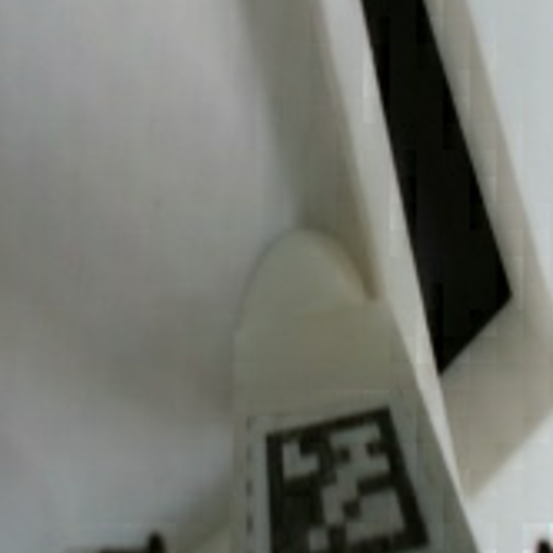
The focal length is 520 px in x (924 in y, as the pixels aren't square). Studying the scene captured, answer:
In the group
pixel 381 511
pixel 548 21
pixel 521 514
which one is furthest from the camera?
pixel 521 514

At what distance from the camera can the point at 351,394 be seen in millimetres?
86

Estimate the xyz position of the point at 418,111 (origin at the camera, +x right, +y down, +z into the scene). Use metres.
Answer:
(0.034, -0.022, 0.125)

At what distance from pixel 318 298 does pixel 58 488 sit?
0.074 m

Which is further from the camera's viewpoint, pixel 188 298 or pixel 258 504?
pixel 188 298

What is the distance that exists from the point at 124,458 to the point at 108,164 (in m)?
0.043

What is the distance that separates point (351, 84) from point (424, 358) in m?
0.037

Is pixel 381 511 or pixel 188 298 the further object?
pixel 188 298

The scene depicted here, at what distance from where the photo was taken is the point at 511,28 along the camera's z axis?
9.4 cm

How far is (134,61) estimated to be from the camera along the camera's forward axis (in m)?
0.120

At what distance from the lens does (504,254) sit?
0.125 metres

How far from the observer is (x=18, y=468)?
137mm

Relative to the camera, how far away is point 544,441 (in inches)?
4.43

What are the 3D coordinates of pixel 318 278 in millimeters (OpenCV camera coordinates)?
(10, 0, 120)

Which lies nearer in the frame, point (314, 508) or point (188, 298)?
point (314, 508)

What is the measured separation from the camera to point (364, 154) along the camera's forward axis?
0.339 ft

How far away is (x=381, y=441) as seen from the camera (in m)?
0.078

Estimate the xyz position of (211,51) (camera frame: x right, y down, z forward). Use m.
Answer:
(-0.014, -0.028, 0.120)

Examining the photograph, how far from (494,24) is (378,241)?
3.1 cm

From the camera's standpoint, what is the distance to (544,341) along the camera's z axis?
11.6 cm

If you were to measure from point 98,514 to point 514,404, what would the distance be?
0.347 ft

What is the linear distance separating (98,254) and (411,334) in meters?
0.073

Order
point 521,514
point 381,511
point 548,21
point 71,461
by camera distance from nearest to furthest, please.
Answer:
point 381,511
point 548,21
point 521,514
point 71,461
